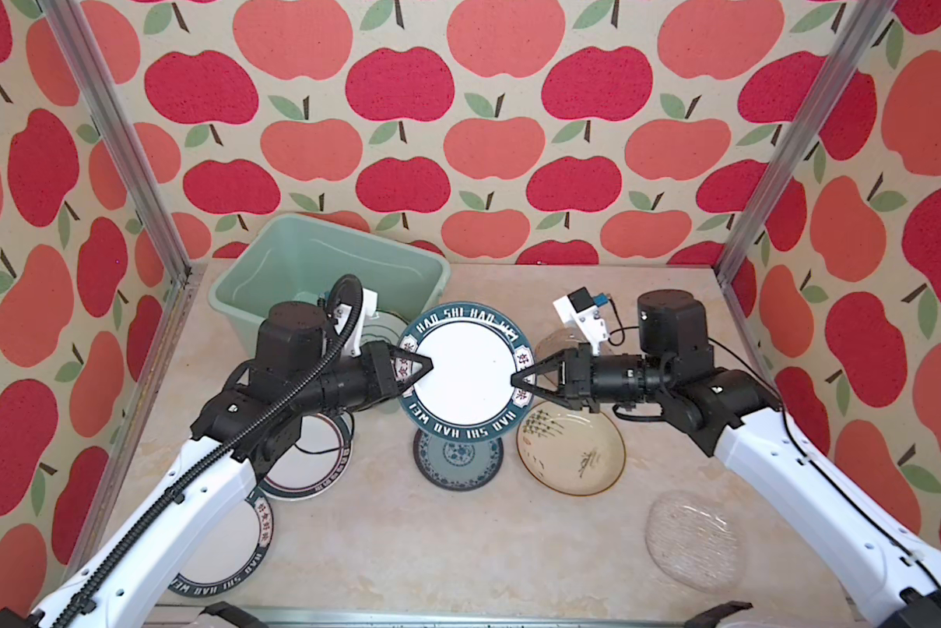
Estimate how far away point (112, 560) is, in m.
0.434
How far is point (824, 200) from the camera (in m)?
0.982
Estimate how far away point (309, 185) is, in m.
1.113
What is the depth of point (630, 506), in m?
0.905
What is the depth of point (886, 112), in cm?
84.8
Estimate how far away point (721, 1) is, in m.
0.871
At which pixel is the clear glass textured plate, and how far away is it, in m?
(697, 541), 0.870 m
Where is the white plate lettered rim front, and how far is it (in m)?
(241, 545), 0.846 m
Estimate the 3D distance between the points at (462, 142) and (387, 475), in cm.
61.0
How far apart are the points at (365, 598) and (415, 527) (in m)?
0.124
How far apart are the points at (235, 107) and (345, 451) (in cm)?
62.5
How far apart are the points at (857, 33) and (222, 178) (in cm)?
108.1
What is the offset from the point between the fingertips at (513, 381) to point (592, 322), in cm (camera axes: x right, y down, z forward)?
9.5, -7.4, -1.8
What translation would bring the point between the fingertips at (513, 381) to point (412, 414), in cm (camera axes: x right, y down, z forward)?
-12.6, 3.5, -3.6
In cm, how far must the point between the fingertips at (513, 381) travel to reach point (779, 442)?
29.4
